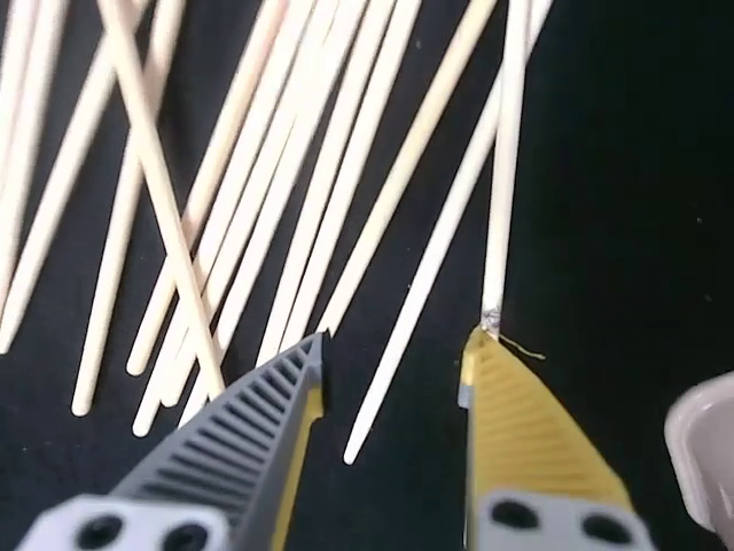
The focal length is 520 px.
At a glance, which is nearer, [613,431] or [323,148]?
[323,148]

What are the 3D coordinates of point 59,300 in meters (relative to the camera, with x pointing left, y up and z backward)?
(0.094, -0.010, -0.167)

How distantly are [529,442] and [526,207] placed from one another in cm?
8.0

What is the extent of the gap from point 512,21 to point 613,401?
12.8 cm

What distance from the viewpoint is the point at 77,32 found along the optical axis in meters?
0.136

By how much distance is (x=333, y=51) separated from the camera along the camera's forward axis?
136 millimetres

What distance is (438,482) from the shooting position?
19.6 cm

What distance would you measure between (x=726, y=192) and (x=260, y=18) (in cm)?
13.9

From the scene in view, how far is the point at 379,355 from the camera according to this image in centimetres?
17.4

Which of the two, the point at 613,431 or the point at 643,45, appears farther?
the point at 613,431

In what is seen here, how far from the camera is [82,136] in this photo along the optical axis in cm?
14.7

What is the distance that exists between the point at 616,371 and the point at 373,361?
0.081 metres

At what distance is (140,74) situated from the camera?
0.139m

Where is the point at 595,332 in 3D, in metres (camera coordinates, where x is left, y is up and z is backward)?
(-0.078, -0.021, -0.169)

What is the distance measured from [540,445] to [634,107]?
0.100 m

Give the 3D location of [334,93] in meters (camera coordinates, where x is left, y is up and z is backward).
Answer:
(0.006, 0.047, -0.141)

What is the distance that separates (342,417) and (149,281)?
80 mm

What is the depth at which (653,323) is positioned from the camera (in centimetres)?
16.8

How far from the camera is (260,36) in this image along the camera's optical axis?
135 mm

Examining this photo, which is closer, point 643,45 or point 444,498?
point 643,45

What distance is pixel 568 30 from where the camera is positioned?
0.443 feet
